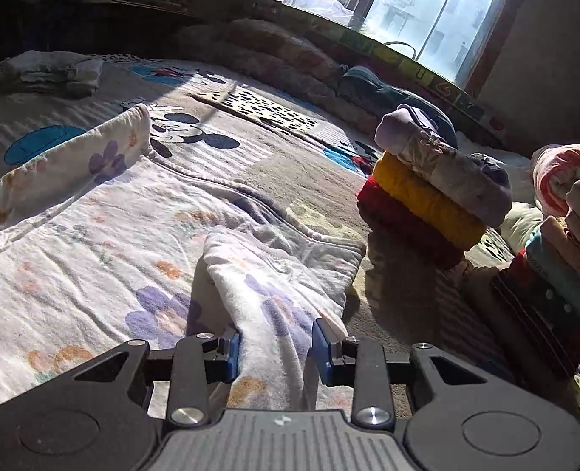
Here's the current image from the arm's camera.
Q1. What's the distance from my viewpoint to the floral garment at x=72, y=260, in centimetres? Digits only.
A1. 17.0

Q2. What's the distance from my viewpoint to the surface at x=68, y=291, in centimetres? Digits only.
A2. 15.2

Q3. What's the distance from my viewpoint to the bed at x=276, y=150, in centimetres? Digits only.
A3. 51.8

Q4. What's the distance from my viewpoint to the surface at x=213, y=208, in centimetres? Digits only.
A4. 27.3

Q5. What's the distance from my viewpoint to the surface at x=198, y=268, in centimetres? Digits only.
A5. 20.9

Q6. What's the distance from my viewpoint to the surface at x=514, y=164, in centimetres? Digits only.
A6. 108.5

